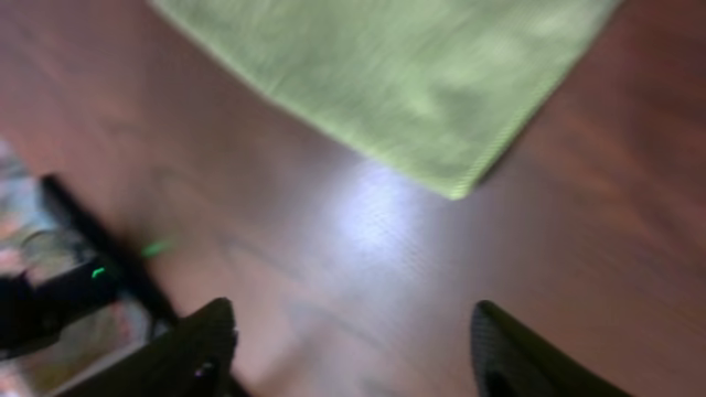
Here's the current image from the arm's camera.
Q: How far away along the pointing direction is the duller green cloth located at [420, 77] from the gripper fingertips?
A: 13.5 cm
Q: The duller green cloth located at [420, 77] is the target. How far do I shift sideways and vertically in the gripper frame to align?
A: right: 3.8 cm, up: 4.9 cm
